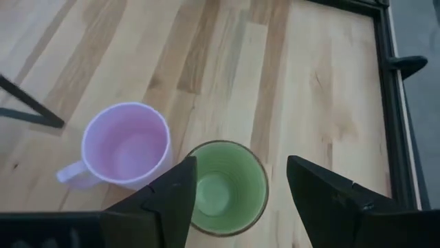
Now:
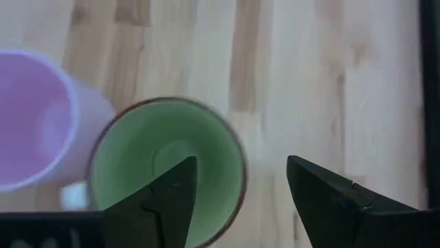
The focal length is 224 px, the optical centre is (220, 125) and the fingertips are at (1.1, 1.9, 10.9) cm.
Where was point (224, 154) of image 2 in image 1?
[254, 182]
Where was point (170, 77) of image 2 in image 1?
[209, 132]
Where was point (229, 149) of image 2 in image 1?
[258, 178]
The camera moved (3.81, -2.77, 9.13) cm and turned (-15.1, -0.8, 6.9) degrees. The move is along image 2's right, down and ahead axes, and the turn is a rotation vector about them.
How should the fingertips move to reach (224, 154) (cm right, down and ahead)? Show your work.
Same point in image 1: (254, 182)
Lens distortion: small
Without the rotation = (254, 182) rotated by (15.1, 0.8, -6.9) degrees = (259, 117)
Shift in y = 117 - 154 = -37 px
Pixels from centre = 117 - 125 = -8 px
Depth = (focal length * move down - pixels from centre * move ahead) / shift = (224 * (-2.77) - (-8) * 9.13) / (-37) = (-620.48 - (-73.04)) / (-37) = -547.44 / (-37) = 14.8 cm
Right of the camera = (x - centre x) * depth / focal length = (224 - 220) * 14.8 / 224 = 0.3 cm
Down from the camera = (y - centre y) * depth / focal length = (154 - 125) * 14.8 / 224 = 1.9 cm
Offset = (right, down, depth) - fingertips = (0.3, 1.9, 14.8) - (1.1, 1.9, 10.9) = (-0.8, 0.0, 3.9) cm
Between the fingers? no
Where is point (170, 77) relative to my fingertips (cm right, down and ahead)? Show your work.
Same point in image 1: (209, 132)
Lens distortion: small
Without the rotation = (209, 132) rotated by (15.1, 0.8, -6.9) degrees = (209, 73)
Shift in x = 209 - 170 = 39 px
Pixels from centre = 209 - 220 = -11 px
Depth = (focal length * move right - pixels from centre * move ahead) / shift = (224 * 3.81 - (-11) * 9.13) / 39 = (853.44 - (-100.43)) / 39 = 953.87 / 39 = 24.5 cm
Right of the camera = (x - centre x) * depth / focal length = (170 - 220) * 24.5 / 224 = -5.5 cm
Down from the camera = (y - centre y) * depth / focal length = (77 - 125) * 24.5 / 224 = -5.2 cm
Offset = (right, down, depth) - fingertips = (-5.5, -5.2, 24.5) - (1.1, 1.9, 10.9) = (-6.6, -7.1, 13.6) cm
Between the fingers? no
